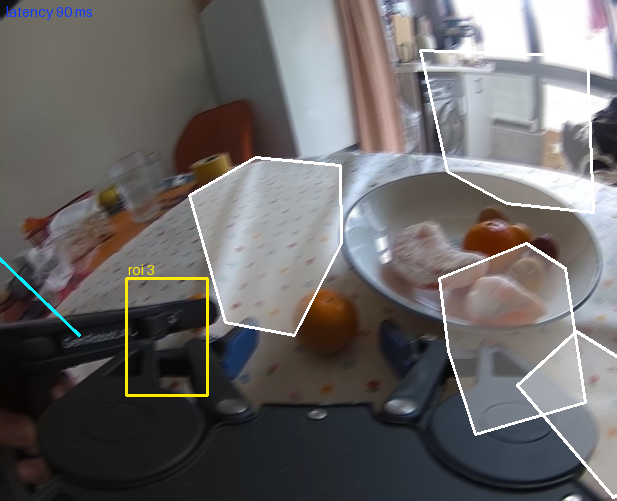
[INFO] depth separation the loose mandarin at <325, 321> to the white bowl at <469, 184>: 0.100 m
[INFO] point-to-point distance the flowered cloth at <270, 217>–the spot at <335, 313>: 0.216 m
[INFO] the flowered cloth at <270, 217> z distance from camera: 0.347 m
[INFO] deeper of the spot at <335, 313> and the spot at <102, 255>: the spot at <102, 255>
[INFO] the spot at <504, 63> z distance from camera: 1.694 m
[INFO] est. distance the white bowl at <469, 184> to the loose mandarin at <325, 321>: 0.209 m
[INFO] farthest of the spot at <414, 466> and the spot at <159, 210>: the spot at <159, 210>
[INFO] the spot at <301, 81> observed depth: 0.903 m
